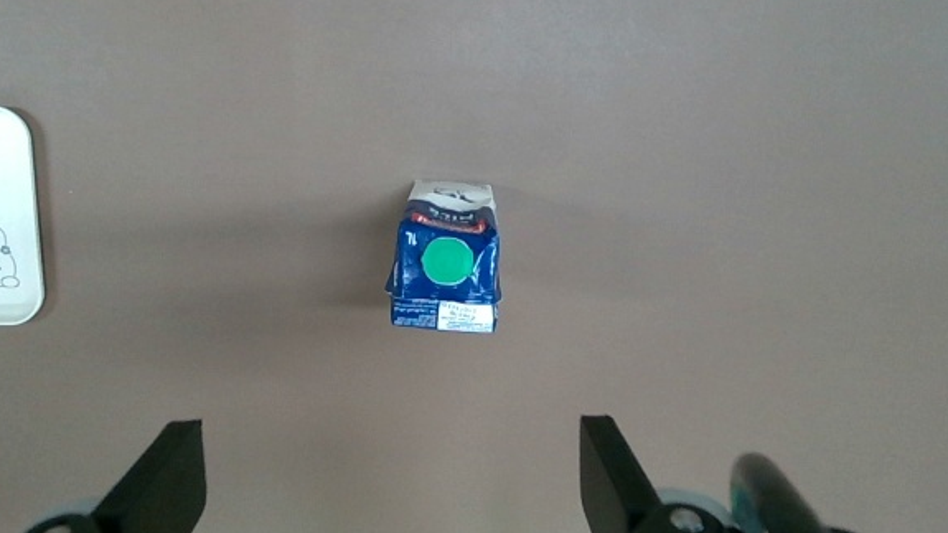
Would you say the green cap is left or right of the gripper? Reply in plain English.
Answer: Right for the green cap.
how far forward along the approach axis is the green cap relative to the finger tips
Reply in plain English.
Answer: Approximately 27.4 cm.
